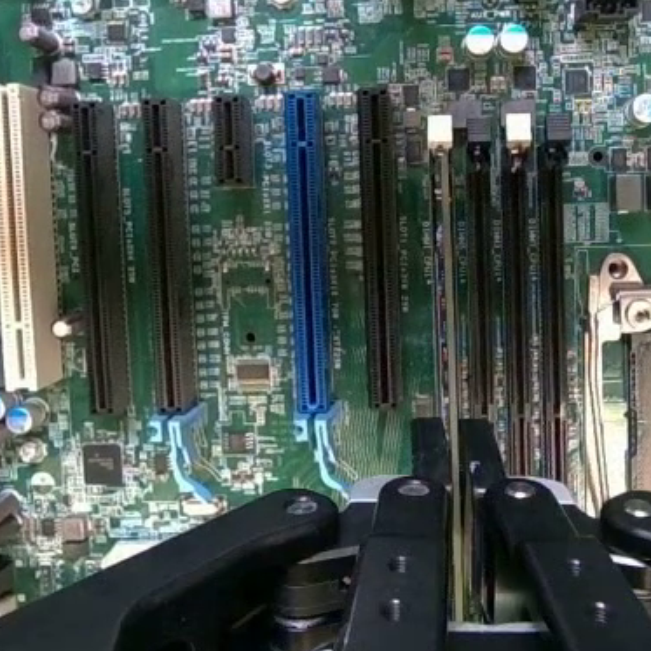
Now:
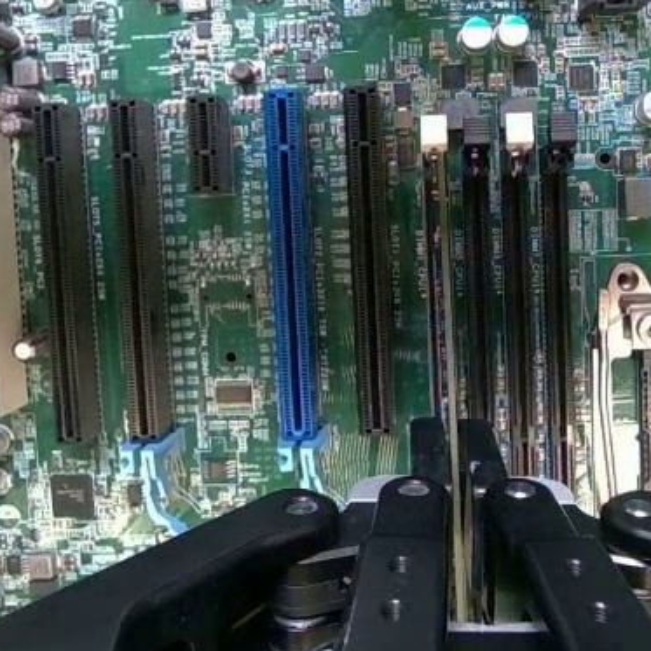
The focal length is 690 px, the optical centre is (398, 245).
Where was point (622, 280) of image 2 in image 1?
[612, 269]
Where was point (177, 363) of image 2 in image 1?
[200, 342]
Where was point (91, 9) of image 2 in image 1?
[124, 15]
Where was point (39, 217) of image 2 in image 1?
[75, 206]
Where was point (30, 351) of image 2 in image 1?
[67, 329]
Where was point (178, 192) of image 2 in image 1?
[203, 185]
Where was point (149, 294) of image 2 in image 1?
[176, 278]
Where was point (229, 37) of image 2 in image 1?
[252, 41]
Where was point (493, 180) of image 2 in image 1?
[493, 176]
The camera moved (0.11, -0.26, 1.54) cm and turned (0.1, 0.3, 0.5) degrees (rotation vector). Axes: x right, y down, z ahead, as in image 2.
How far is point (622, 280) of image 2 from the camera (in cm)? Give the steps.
Same point in image 1: (612, 269)
Lens distortion: small
Without the rotation = (612, 269) rotated by (-0.1, -0.3, -0.5) degrees = (608, 268)
Disparity in x = 608 - 622 = -14 px
Pixels from centre = 608 - 398 = 210 px
Depth = (focal length · move right - pixels from centre · move ahead) / disparity = (690 · 0.11 - 210 · 1.54) / (-14) = (75.9 - 323.4) / (-14) = -247.5 / (-14) = 17.7 cm
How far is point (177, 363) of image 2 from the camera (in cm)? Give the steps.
Same point in image 1: (200, 342)
Lens distortion: small
Without the rotation = (200, 342) rotated by (-0.1, -0.3, -0.5) degrees = (197, 345)
Disparity in x = 197 - 177 = 20 px
Pixels from centre = 197 - 398 = -201 px
Depth = (focal length · move right - pixels from centre · move ahead) / disparity = (690 · 0.11 - (-201) · 1.54) / 20 = (75.9 - (-309.54)) / 20 = 385.44 / 20 = 19.3 cm
